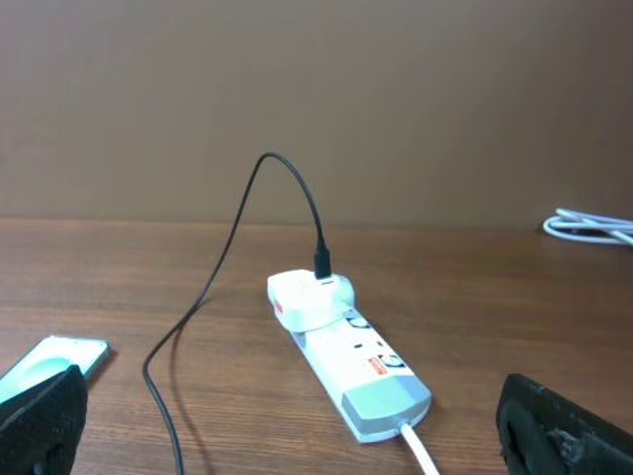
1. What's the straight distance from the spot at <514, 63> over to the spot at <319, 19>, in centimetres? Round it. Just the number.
26
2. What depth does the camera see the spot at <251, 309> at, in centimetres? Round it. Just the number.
45
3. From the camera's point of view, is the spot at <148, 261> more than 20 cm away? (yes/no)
yes
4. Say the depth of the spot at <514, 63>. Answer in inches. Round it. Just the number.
22
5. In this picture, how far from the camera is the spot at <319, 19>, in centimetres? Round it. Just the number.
54
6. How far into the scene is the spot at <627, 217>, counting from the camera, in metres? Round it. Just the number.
0.65
